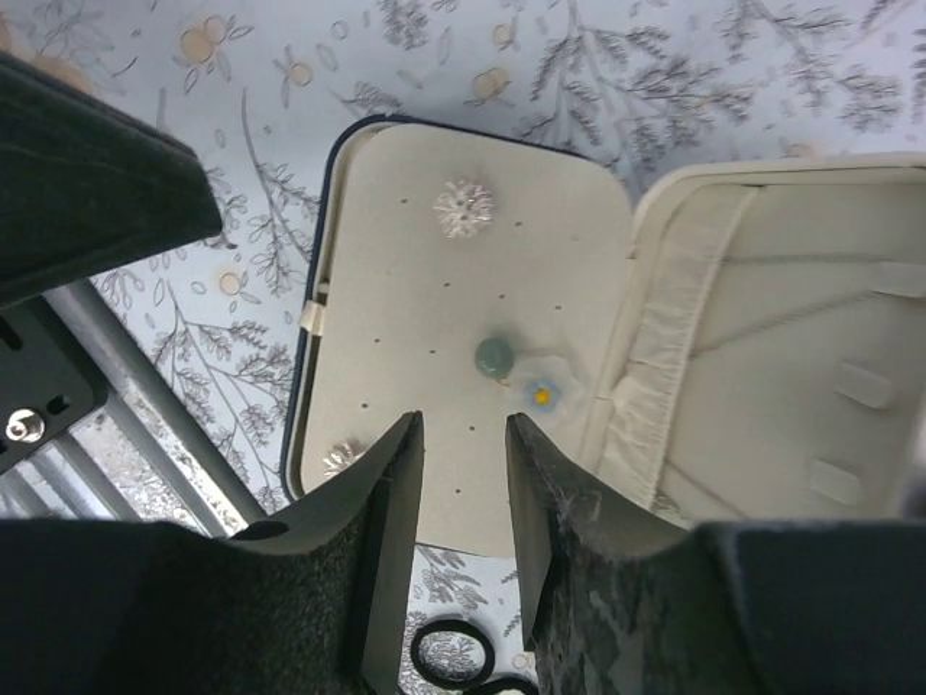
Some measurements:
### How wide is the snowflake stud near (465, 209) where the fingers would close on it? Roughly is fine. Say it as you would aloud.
two centimetres

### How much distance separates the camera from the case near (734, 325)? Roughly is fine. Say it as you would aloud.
eighteen centimetres

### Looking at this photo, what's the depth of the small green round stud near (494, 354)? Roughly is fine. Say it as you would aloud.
twenty centimetres

